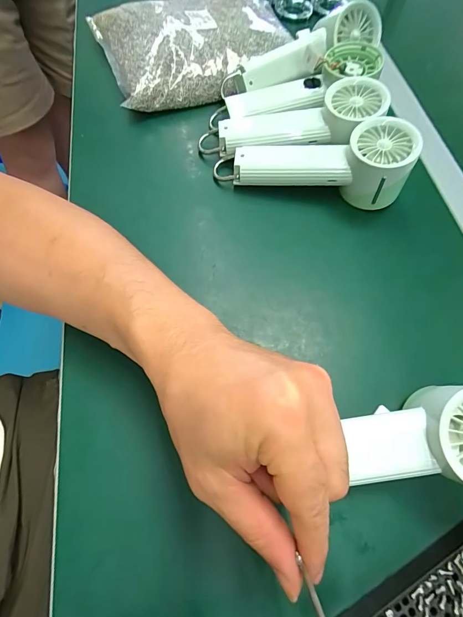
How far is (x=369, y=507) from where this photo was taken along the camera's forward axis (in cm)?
23.8

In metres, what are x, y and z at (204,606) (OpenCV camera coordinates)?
(-0.017, 0.187, 0.211)

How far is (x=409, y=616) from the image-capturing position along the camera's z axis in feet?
0.658

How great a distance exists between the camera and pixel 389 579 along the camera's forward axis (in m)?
0.219

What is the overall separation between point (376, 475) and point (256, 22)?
21.63 inches

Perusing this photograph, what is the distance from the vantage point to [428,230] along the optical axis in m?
0.339

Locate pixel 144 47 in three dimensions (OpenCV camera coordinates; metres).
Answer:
(-0.104, -0.312, 0.402)

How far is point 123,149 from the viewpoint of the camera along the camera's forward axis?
1.268ft

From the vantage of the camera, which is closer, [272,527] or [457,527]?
[272,527]

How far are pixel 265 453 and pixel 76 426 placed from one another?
0.571 feet

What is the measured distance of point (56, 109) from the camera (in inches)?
29.48

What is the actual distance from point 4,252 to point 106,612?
0.241 m

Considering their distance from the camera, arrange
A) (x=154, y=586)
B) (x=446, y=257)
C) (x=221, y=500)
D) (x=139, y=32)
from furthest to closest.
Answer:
(x=139, y=32)
(x=446, y=257)
(x=154, y=586)
(x=221, y=500)

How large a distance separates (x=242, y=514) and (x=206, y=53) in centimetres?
47.2

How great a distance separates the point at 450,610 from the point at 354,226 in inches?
11.98

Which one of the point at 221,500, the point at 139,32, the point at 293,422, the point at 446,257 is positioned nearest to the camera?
the point at 293,422

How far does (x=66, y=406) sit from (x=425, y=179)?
1.276 ft

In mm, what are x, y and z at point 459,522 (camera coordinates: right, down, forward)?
(157, 147, 231)

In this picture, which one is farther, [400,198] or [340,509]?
[400,198]

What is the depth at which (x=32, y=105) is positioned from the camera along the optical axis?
0.627 meters

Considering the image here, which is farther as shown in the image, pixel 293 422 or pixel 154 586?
pixel 154 586

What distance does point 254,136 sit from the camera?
1.162ft

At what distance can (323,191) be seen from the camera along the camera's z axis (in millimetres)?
358
